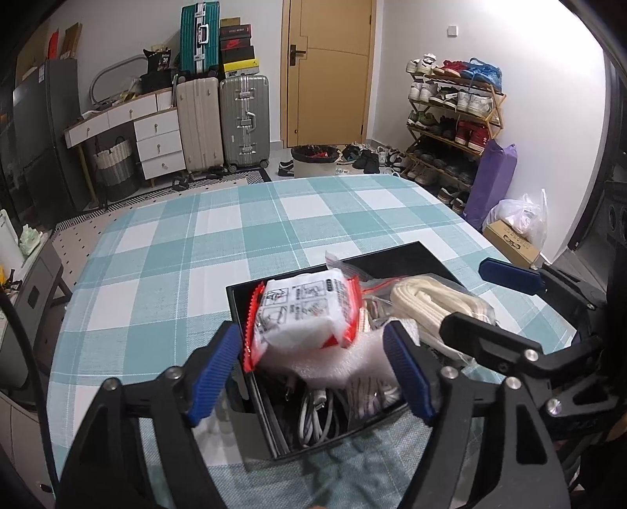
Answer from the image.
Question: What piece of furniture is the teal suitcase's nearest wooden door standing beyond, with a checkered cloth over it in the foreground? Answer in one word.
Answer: Table

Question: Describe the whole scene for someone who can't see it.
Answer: A table with a blue and white checkered cloth fills the foreground, with an open black box of cables and plastic-wrapped items on it and black gripper fingers with blue pads around it. Behind it are a wooden door, suitcases beside a white desk with drawers, and a rack full of shoes against a white wall.

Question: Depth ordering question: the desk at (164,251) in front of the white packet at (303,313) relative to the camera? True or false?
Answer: False

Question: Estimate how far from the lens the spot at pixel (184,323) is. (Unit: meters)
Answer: 0.219 metres

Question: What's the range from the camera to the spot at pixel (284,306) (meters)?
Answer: 0.131 metres

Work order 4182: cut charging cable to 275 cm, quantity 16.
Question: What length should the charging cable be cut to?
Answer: The charging cable should be cut to 275 cm.

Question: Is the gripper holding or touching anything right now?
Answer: The gripper doesn't appear to be holding anything; its blue-padded fingers are open around the black box.

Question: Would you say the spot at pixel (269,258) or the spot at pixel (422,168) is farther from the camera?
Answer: The spot at pixel (422,168)

